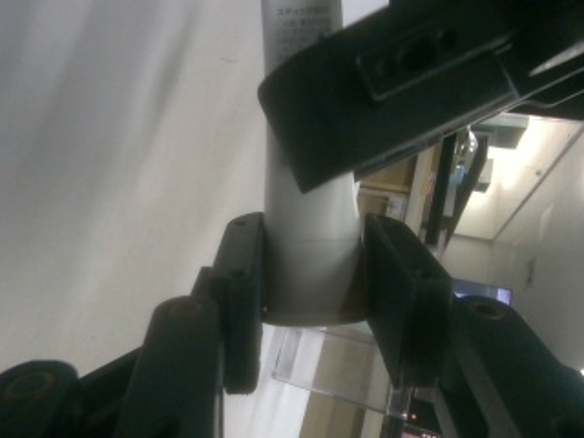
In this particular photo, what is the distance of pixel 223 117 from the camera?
16.5cm

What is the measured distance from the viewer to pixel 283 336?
30.6 cm

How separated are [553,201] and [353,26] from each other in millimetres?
3248

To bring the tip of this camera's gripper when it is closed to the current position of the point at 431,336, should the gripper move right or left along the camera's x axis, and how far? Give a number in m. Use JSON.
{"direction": "right", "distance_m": 0.019}

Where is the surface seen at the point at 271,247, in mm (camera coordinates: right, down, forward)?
(-4, 6, 81)

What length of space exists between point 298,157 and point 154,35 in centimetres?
8.1

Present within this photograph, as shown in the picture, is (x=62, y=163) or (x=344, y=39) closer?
(x=344, y=39)

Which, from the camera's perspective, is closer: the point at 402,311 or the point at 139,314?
the point at 402,311

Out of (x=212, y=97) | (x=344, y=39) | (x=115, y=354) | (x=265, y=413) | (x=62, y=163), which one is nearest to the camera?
(x=344, y=39)

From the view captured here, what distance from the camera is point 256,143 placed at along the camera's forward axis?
20.1 centimetres

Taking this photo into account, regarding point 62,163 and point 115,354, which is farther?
point 115,354

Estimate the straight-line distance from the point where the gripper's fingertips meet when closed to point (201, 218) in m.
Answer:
0.07

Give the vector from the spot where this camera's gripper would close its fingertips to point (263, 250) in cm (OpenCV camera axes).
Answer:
(-1.1, 0.0, -3.1)

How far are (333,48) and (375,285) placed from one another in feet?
0.15

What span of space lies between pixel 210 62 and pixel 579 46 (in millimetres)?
121

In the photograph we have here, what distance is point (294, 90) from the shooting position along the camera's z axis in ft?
0.20

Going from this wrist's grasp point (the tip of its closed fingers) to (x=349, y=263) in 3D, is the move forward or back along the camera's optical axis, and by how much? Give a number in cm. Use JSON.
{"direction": "back", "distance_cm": 3.3}

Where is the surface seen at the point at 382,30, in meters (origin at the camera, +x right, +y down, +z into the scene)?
(0.015, -0.031, 0.066)

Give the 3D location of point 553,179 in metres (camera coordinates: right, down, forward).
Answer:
(1.808, -0.271, 2.788)

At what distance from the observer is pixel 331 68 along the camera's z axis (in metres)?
0.06

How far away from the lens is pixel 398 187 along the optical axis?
1.44m

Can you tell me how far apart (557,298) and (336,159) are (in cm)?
317.6

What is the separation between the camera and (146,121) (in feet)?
0.40

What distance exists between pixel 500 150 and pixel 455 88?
361.9 centimetres

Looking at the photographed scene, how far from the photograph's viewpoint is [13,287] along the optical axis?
0.09 meters

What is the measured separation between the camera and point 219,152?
0.547 ft

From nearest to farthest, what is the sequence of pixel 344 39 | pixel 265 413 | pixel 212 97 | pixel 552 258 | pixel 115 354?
1. pixel 344 39
2. pixel 115 354
3. pixel 212 97
4. pixel 265 413
5. pixel 552 258
